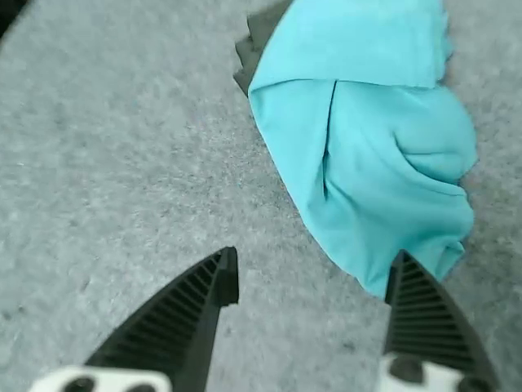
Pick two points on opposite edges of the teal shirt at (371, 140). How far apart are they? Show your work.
True span ≈ 14.0 cm
Opposite edges: (275, 163), (469, 117)
Span in pixels = √((469 - 275)² + (163 - 117)²) = 199 px
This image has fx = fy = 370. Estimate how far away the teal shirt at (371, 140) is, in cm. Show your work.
Depth = focal length · true span / span in pixels = 370 · 14.0 / 199 = 26.0 cm
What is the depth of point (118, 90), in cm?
33.0
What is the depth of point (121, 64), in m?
0.334
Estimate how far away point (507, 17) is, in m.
0.299
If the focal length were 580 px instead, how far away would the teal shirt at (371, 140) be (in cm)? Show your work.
Depth = focal length · true span / span in pixels = 580 · 14.0 / 199 = 40.8 cm
